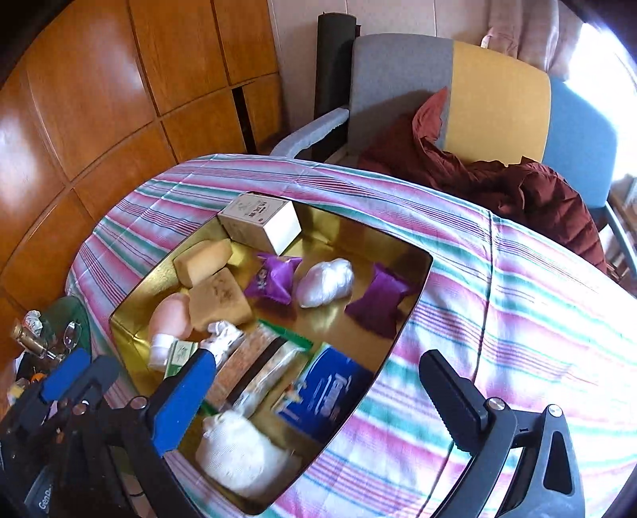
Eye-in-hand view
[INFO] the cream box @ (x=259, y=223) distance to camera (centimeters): 27
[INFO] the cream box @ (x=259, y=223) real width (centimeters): 7
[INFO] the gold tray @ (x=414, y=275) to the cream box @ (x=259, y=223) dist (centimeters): 18
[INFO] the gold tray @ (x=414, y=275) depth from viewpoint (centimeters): 25
